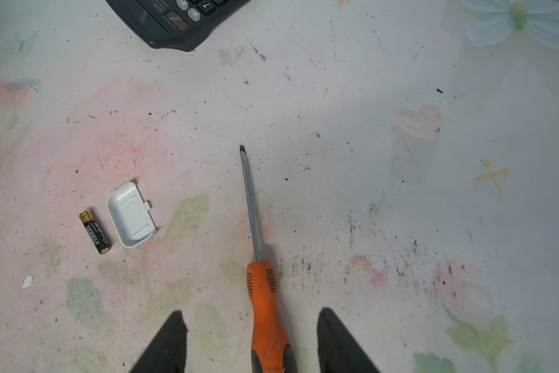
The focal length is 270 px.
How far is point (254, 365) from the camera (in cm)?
18.8
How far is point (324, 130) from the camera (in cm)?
25.2
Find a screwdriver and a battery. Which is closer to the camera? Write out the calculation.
Screwdriver: pixel (274, 364), depth ≈ 18.0 cm
Battery: pixel (102, 242), depth ≈ 24.7 cm
Compare the depths: 18.0 < 24.7
Closer to the camera: screwdriver
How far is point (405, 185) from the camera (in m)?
0.226
